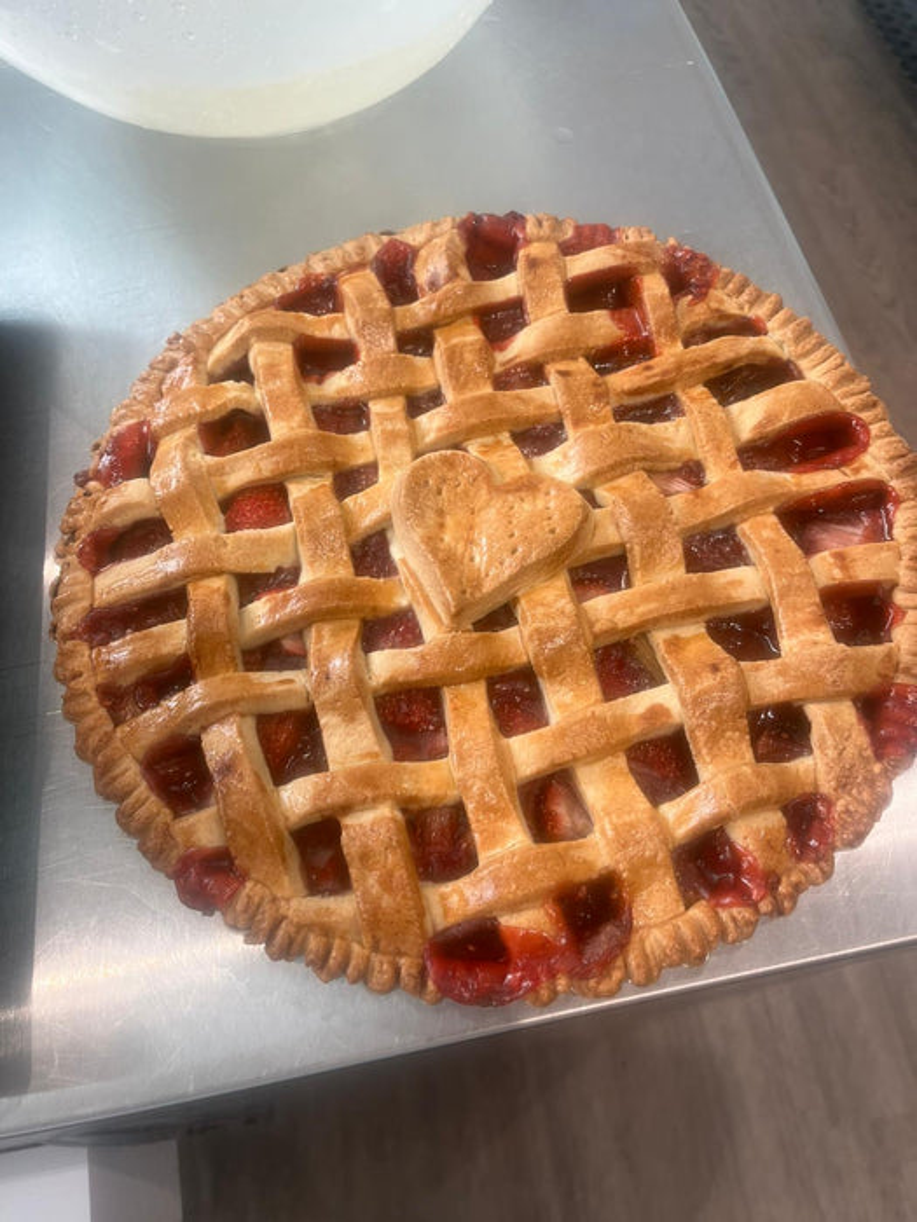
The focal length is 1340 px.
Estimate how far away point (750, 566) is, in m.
0.447
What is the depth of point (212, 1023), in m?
0.435
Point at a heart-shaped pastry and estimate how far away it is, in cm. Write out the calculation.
Pixel: (481, 531)
Edges: (395, 531), (582, 533)
Apparent size = √((582 - 395)² + (533 - 531)²) = 187 px
Real size ≈ 6.0 cm
Distance = focal length · real size / apparent size = 1340 · 6.0 / 187 = 43.0 cm
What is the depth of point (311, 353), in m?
0.492
